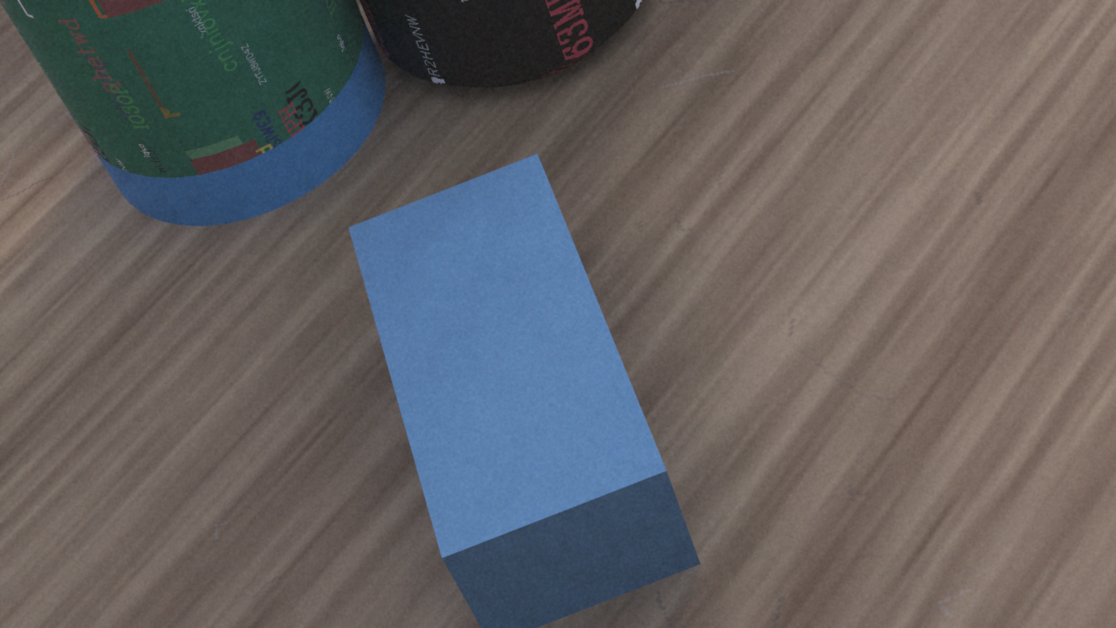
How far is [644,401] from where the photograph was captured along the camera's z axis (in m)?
0.322

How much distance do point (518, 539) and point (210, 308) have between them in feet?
0.371

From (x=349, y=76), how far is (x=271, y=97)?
0.071 feet

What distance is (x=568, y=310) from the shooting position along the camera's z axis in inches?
11.95

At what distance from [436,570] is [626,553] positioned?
0.125 feet

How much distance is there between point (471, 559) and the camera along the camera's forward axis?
0.280 m

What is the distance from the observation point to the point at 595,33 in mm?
375

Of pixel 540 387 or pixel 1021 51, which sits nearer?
pixel 540 387

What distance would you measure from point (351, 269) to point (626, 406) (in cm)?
9.4

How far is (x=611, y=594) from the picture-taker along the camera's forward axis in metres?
0.297

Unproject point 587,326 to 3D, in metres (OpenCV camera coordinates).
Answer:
(0.005, 0.002, 0.300)

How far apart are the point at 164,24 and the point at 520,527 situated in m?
0.127

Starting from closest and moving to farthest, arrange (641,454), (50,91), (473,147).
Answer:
(641,454) < (473,147) < (50,91)

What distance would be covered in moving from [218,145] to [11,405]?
6.6 centimetres

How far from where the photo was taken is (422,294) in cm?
31.5

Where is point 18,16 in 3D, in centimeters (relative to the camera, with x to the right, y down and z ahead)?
(-10.3, -5.7, 34.8)

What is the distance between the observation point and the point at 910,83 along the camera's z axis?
0.356 metres

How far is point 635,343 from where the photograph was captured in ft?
1.086

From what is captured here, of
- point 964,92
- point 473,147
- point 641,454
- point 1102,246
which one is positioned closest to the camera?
point 641,454

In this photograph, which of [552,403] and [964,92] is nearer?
[552,403]

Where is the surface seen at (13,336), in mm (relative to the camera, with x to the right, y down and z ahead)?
(-113, 5, 375)

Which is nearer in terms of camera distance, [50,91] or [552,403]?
[552,403]

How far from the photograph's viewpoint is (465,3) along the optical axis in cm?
36.1
